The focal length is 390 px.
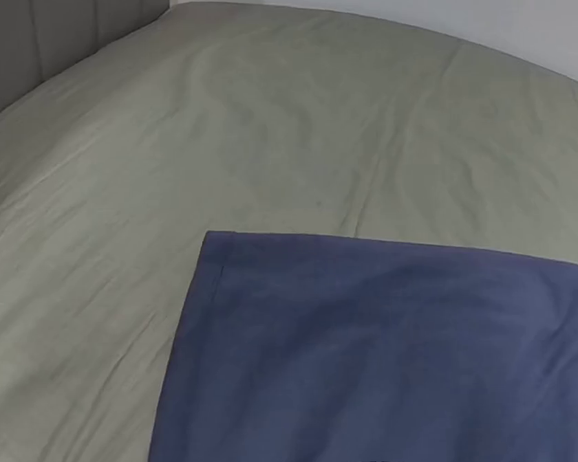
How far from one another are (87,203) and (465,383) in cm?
32.9

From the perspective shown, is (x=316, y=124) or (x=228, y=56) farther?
(x=228, y=56)

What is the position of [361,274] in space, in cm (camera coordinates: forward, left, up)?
(25.9, -4.9, -2.9)

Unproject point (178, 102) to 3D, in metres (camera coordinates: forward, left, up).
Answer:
(0.460, 0.138, 0.158)

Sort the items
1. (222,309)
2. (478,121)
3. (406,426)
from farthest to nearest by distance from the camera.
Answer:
(478,121), (222,309), (406,426)

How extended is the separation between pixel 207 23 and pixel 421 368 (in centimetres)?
78.5

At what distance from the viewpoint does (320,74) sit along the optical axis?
0.54 meters

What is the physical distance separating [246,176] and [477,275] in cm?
21.1

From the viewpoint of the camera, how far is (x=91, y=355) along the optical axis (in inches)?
8.79

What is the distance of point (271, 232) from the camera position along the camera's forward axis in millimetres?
300

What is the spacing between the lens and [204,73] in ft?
1.73

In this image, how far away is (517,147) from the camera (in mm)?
434

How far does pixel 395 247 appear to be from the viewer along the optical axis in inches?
10.94

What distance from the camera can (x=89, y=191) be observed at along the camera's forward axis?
13.30 inches

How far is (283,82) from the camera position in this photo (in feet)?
1.66

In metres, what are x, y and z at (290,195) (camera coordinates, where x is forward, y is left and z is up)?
(0.332, -0.001, 0.030)

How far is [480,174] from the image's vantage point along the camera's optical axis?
377mm

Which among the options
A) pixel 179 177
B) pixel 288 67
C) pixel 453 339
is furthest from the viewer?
pixel 288 67

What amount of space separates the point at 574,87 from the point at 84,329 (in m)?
1.02

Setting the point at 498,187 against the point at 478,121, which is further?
the point at 478,121

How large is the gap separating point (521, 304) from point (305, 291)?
0.15 metres

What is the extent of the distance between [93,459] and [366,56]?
64.4cm

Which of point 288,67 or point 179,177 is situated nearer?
point 179,177
